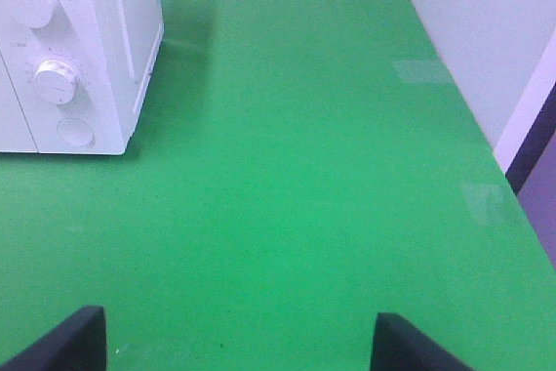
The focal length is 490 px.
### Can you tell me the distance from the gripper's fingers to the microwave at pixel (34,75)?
41.7 cm

